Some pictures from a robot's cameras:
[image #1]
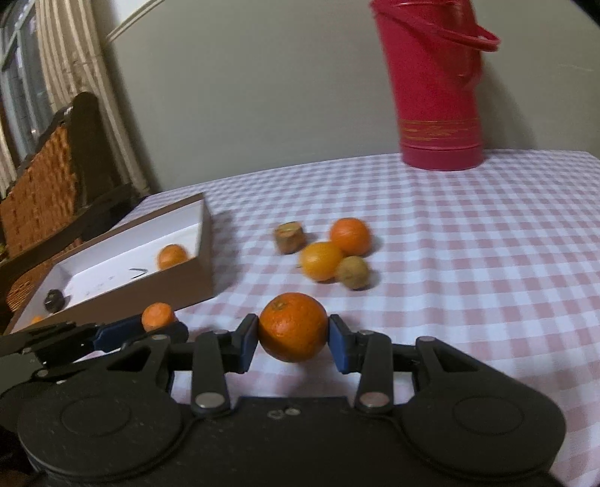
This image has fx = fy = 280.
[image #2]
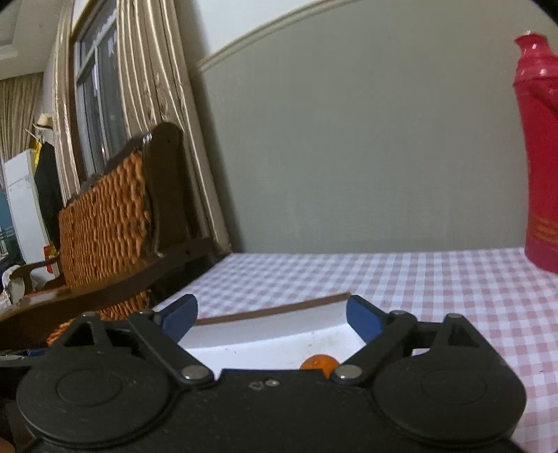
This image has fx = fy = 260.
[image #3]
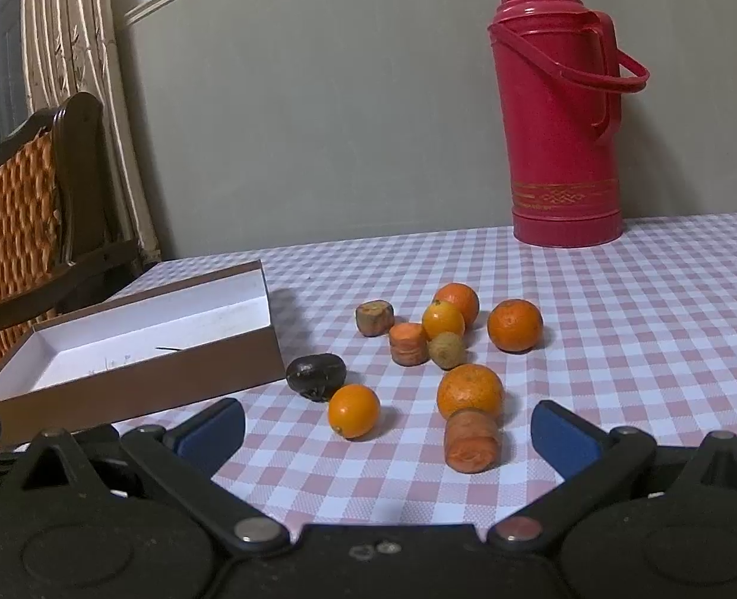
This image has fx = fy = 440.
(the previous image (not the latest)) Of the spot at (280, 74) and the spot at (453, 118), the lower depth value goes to the spot at (453, 118).
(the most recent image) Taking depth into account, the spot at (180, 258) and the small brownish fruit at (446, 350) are 74.9 centimetres apart.
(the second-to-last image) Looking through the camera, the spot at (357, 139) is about 46.7 centimetres away.
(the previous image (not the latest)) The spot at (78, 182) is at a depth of 144.9 centimetres.
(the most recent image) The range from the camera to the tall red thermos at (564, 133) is 44.9 centimetres.
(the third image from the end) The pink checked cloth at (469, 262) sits 20.2 centimetres from the camera.
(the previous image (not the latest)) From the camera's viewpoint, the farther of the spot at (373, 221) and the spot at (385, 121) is the spot at (373, 221).
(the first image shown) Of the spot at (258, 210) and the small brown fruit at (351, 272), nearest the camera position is the small brown fruit at (351, 272).
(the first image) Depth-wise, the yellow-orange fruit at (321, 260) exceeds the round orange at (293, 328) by 9.6 centimetres.
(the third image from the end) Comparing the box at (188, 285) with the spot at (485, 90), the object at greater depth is the spot at (485, 90).
